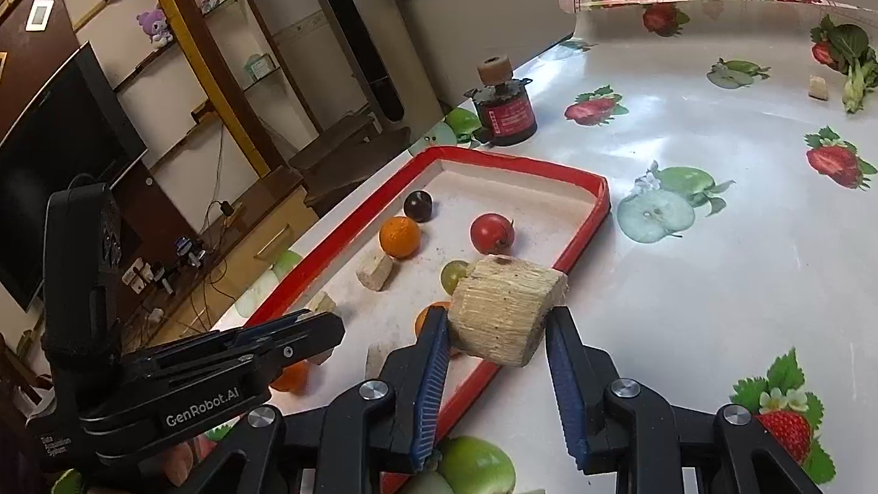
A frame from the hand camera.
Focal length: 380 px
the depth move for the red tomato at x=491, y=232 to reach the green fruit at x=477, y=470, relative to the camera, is closer
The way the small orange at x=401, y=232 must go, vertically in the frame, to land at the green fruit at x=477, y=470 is down.
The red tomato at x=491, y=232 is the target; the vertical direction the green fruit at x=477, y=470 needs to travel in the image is up.
